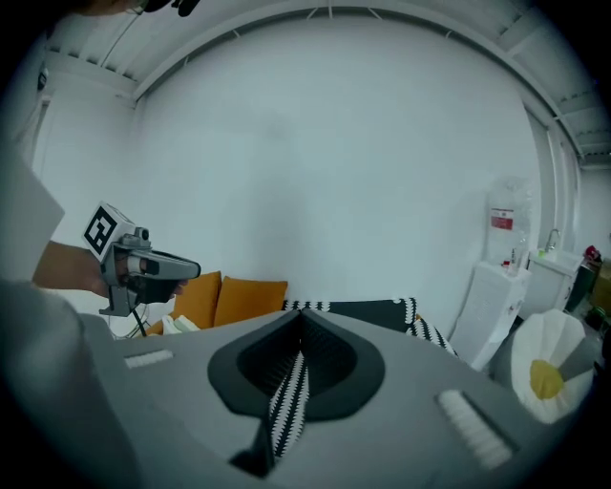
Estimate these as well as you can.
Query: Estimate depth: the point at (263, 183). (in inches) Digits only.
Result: 29.3
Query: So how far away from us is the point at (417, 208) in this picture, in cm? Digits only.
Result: 63.0
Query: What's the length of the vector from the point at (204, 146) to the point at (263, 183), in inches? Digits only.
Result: 21.5
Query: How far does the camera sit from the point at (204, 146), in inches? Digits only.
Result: 29.4
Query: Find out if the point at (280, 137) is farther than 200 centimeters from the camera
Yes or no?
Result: no
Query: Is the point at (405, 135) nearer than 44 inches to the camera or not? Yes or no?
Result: yes
